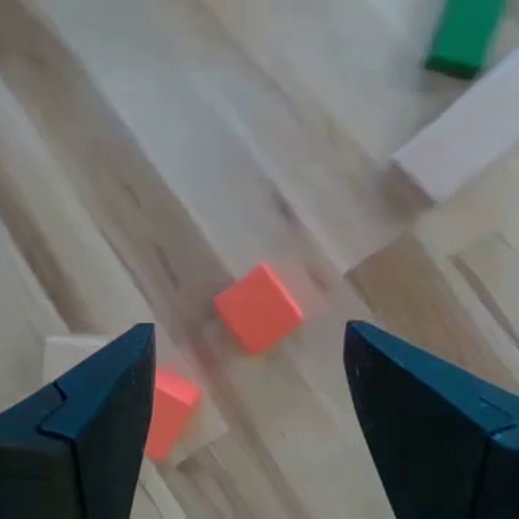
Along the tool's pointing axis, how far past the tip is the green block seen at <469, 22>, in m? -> 0.138 m more.
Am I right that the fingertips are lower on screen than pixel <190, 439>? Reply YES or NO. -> NO.
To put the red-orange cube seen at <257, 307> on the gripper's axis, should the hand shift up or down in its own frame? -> Shift down.
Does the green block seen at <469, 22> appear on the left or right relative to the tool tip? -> I'd say right.
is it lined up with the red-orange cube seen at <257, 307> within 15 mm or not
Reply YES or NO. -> NO
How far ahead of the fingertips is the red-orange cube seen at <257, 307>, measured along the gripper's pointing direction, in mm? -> 87 mm or so.
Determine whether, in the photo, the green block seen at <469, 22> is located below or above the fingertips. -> The green block seen at <469, 22> appears above the fingertips in the photo.
